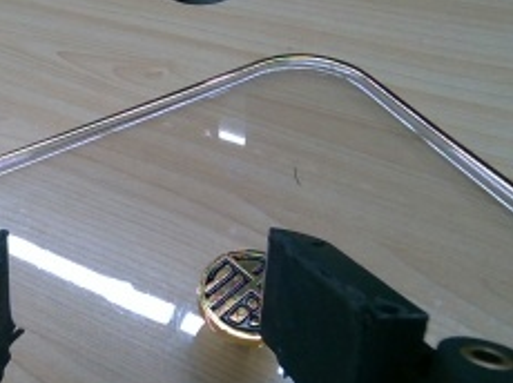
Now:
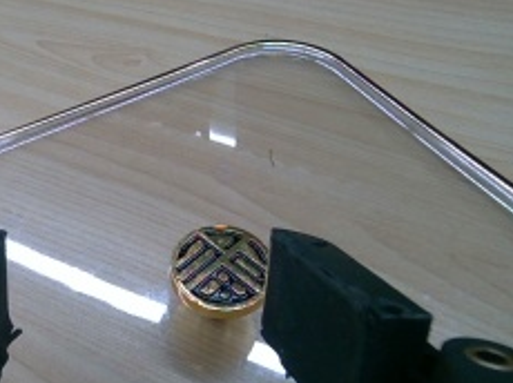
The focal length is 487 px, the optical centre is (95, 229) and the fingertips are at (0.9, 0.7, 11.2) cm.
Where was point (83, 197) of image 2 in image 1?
[106, 213]
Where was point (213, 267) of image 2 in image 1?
[242, 294]
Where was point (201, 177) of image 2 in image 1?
[225, 194]
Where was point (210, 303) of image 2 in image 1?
[240, 331]
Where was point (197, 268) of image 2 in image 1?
[225, 294]
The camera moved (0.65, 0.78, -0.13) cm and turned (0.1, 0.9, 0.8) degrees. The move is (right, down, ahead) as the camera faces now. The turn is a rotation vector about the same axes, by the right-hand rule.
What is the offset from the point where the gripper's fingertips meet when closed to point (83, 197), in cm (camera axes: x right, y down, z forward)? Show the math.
Match in image 1: (106, 213)
Lens distortion: small
Without the rotation = (106, 213) rotated by (-0.1, -0.9, -0.8) degrees = (98, 214)
Parallax in y = 214 - 197 = 17 px
Pixels from centre = 214 - 229 = -15 px
Depth = (focal length * move down - pixels from centre * move ahead) / parallax = (487 * 0.78 - (-15) * (-0.13)) / 17 = (379.86 - 1.95) / 17 = 377.91 / 17 = 22.2 cm
Right of the camera = (x - centre x) * depth / focal length = (83 - 95) * 22.2 / 487 = -0.5 cm
Down from the camera = (y - centre y) * depth / focal length = (197 - 229) * 22.2 / 487 = -1.5 cm
From the fingertips = (right, down, depth) - fingertips = (-0.5, -1.5, 22.2) - (0.9, 0.7, 11.2) = (-1.4, -2.2, 11.0) cm
Would the fingertips close on that exact spot? no
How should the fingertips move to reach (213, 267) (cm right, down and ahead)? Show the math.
Match in image 1: (242, 294)
Lens distortion: small
Without the rotation = (242, 294) rotated by (-0.1, -0.9, -0.8) degrees = (235, 293)
Parallax in y = 293 - 267 = 26 px
Pixels from centre = 293 - 229 = 64 px
Depth = (focal length * move down - pixels from centre * move ahead) / parallax = (487 * 0.78 - 64 * (-0.13)) / 26 = (379.86 - (-8.32)) / 26 = 388.18 / 26 = 14.9 cm
Right of the camera = (x - centre x) * depth / focal length = (213 - 95) * 14.9 / 487 = 3.6 cm
Down from the camera = (y - centre y) * depth / focal length = (267 - 229) * 14.9 / 487 = 1.2 cm
From the fingertips = (right, down, depth) - fingertips = (3.6, 1.2, 14.9) - (0.9, 0.7, 11.2) = (2.7, 0.5, 3.7) cm
Would the fingertips close on that exact spot? no
